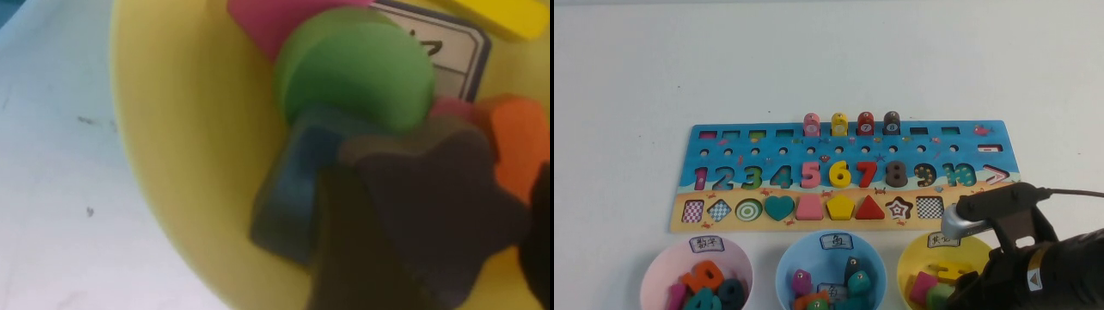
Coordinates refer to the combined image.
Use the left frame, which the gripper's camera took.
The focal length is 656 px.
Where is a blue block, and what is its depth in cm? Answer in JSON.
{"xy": [300, 179], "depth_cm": 13.2}
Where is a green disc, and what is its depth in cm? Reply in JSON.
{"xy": [354, 70], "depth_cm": 14.1}
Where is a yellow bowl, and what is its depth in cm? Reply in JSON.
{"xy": [180, 146], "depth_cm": 15.0}
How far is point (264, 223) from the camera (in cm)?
13.8
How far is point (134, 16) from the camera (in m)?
0.136
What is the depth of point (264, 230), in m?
0.139
